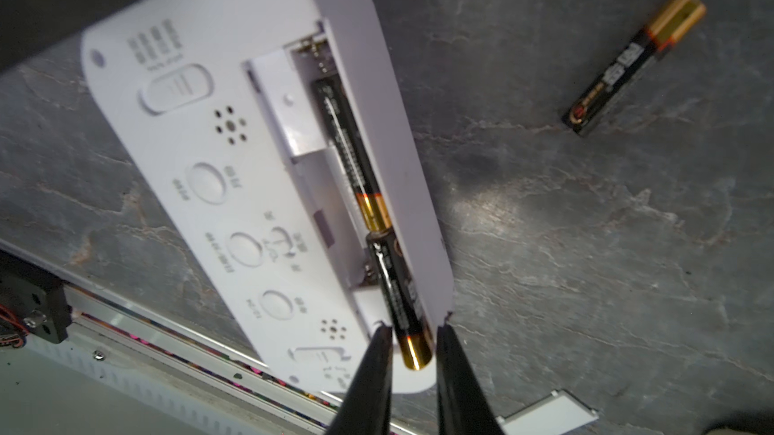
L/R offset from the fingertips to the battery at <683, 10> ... Right: 74 millimeters.
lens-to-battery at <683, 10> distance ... 83 millimeters.
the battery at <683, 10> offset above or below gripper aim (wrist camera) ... Up: 89 millimeters.
